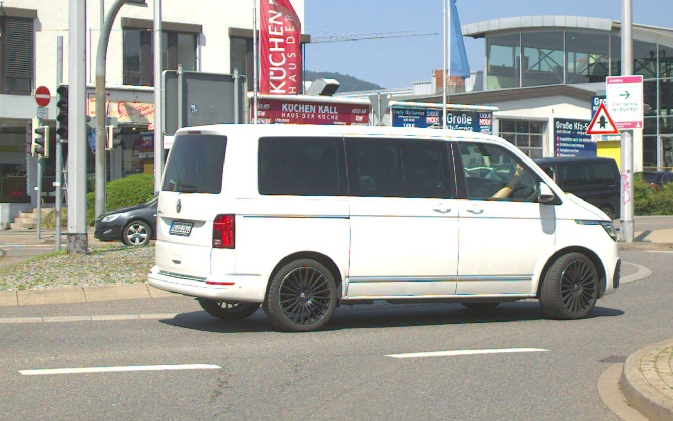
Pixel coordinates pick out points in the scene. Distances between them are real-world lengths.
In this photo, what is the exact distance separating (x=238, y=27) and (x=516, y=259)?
47548 millimetres

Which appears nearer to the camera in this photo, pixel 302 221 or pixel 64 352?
pixel 64 352

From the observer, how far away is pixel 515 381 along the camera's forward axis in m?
12.9

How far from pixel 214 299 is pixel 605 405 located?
533 cm

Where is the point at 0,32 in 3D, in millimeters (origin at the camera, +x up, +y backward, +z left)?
(5777, -57380, 11004)

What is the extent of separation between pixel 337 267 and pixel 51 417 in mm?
5814

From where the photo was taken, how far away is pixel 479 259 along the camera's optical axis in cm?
1708

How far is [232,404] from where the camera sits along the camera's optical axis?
39.0ft

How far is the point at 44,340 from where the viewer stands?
16.3 m

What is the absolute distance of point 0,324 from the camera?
17.8 m

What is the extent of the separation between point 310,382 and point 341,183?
12.8ft

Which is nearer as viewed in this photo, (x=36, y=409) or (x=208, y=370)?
(x=36, y=409)

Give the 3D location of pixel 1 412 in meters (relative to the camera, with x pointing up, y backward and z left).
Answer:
(-1.29, -11.28, 2.15)

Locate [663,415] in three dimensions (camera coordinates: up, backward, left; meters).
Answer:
(-1.21, -10.46, -1.94)

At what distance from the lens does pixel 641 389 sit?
11.4m

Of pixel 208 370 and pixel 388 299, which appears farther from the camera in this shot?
pixel 388 299

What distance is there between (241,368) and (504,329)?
452 centimetres

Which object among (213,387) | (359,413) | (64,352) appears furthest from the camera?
(64,352)

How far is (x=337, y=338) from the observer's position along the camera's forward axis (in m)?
16.7

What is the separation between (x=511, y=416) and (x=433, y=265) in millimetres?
5843

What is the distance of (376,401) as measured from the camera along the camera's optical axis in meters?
11.6

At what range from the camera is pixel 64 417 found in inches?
430

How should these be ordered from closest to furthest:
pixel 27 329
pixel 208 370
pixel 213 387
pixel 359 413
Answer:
1. pixel 359 413
2. pixel 213 387
3. pixel 208 370
4. pixel 27 329
